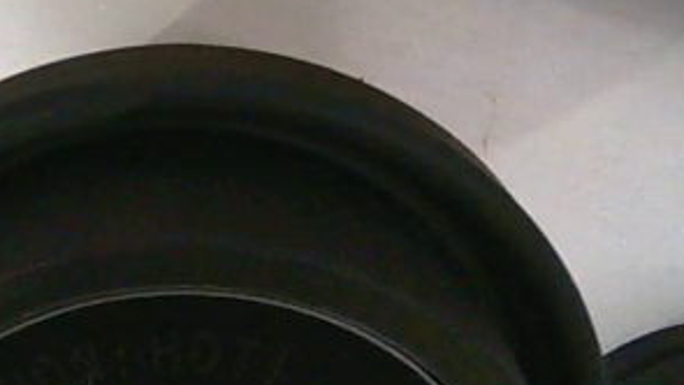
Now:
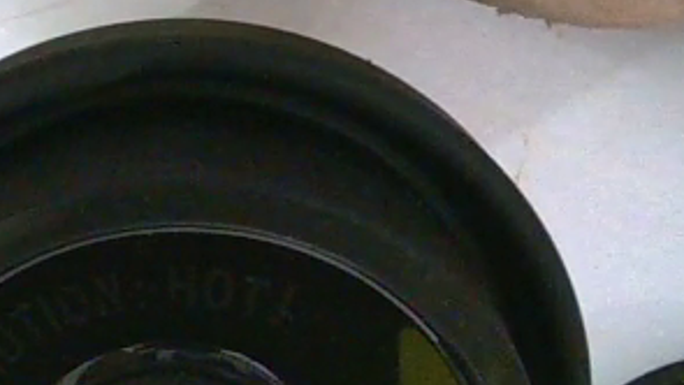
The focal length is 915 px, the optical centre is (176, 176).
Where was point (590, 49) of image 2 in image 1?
[558, 0]
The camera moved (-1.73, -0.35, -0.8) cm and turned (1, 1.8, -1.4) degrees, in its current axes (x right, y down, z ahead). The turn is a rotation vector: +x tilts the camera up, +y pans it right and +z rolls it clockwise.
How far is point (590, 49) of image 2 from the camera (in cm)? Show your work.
Match in image 1: (558, 0)
Lens distortion: small
Without the rotation = (558, 0) rotated by (-1, -1.8, 1.4) degrees = (527, 27)
Disparity in x = 527 - 590 = -63 px
Pixels from centre = 527 - 176 = 351 px
Depth = (focal length * move right - pixels from centre * move ahead) / disparity = (915 * (-1.73) - 351 * (-0.8)) / (-63) = (-1582.95 - (-280.8)) / (-63) = -1302.15 / (-63) = 20.7 cm
